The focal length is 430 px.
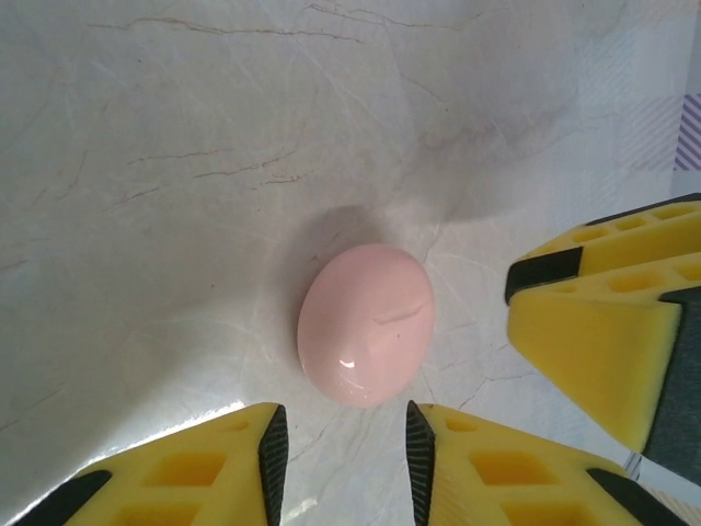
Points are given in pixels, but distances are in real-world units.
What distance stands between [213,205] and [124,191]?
20 millimetres

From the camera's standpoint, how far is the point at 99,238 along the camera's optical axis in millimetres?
86

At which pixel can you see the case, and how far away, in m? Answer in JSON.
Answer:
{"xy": [368, 324], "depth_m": 0.116}

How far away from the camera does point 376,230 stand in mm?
143

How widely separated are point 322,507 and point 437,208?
114 mm

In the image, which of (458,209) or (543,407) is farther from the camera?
(543,407)

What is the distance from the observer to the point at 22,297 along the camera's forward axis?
0.257 ft

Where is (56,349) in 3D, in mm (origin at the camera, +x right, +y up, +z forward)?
(-56, -17, 83)

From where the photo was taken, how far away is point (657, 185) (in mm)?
429

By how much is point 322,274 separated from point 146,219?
4.9cm

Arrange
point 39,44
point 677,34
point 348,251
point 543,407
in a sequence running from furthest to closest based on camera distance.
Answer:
point 677,34
point 543,407
point 348,251
point 39,44

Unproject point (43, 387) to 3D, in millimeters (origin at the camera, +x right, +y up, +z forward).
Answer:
(-58, -24, 83)

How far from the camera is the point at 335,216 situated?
13.0 centimetres

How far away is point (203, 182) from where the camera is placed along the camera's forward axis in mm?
99

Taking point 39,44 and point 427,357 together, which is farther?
point 427,357

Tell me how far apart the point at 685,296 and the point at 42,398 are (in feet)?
0.416

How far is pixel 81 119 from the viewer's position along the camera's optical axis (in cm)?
8.1

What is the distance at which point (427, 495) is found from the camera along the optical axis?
74mm
